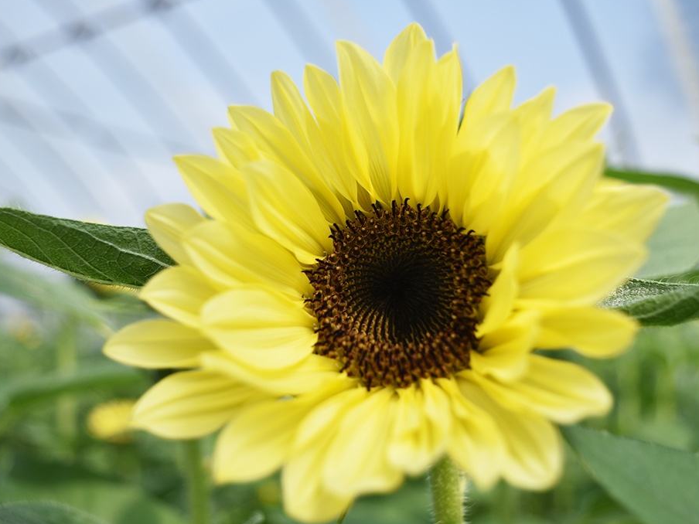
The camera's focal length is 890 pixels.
the yellow petal at (416,124) real width ... 14mm
